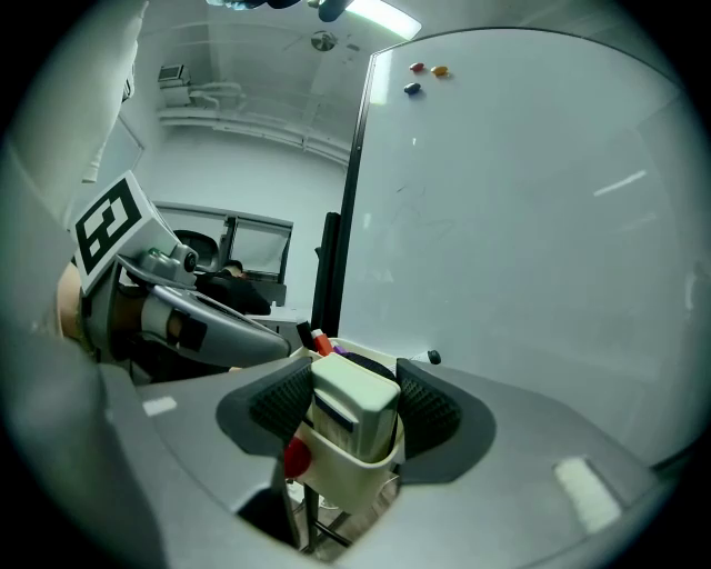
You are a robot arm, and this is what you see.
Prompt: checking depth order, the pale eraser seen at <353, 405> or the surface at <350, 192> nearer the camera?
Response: pale eraser seen at <353, 405>

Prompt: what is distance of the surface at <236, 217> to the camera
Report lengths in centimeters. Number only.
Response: 190.0

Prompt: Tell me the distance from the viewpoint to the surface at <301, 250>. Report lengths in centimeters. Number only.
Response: 215.4

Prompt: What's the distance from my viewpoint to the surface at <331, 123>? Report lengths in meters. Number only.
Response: 1.800

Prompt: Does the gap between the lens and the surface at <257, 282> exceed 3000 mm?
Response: No

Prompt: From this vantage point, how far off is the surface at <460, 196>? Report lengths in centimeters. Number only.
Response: 14.3

